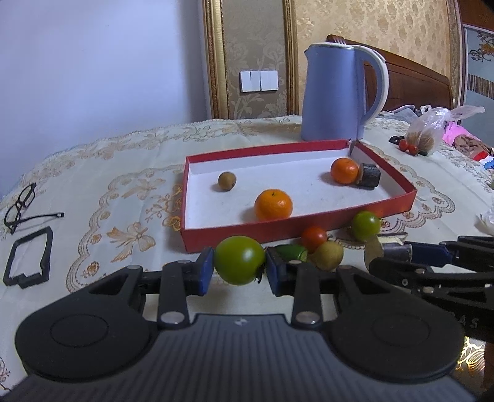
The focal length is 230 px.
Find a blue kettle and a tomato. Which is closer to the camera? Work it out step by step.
Blue kettle: pixel (333, 112), depth: about 40.9 cm
Tomato: pixel (239, 256), depth: about 12.4 cm
Compare the depths: 12.4 < 40.9
Closer to the camera: tomato
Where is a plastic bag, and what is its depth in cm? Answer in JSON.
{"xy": [426, 130], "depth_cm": 37.5}
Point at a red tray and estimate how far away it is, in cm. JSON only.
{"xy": [213, 214], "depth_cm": 27.7}
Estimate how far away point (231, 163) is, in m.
0.367
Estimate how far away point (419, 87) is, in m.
1.136
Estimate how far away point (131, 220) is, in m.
0.273
